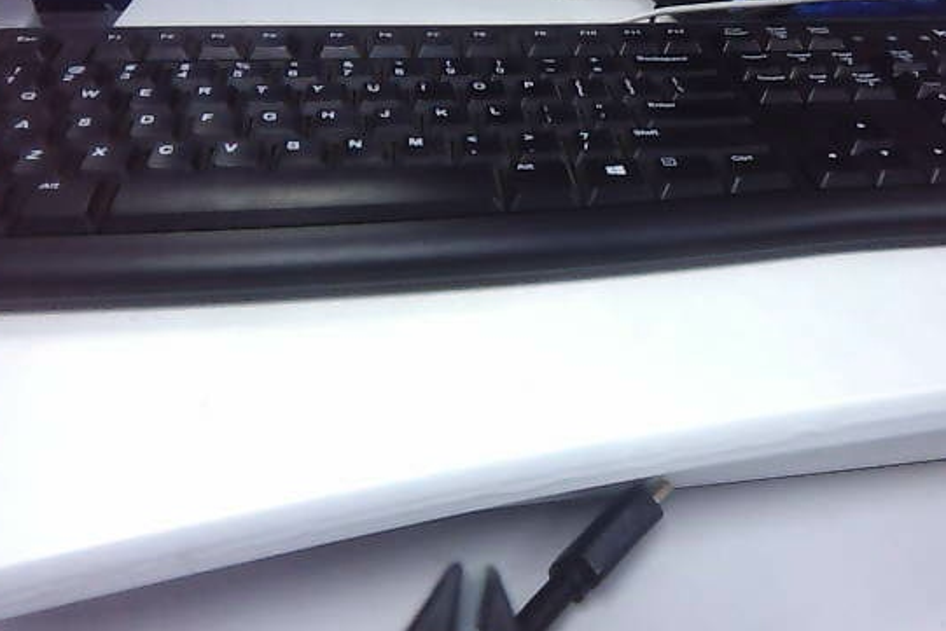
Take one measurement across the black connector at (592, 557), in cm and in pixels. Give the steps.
True size ≈ 1.2 cm
Edge pixels: (574, 540), (608, 573)
Size in pixels = √((608 - 574)² + (573 - 540)²) = 47 px
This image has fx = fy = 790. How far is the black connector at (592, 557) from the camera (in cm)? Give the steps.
Depth = focal length · true size / size in pixels = 790 · 1.2 / 47 = 20.2 cm
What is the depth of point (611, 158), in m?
0.259
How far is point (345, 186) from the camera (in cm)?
24.4
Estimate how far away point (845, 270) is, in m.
0.252
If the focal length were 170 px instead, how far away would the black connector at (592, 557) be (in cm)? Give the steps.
Depth = focal length · true size / size in pixels = 170 · 1.2 / 47 = 4.3 cm
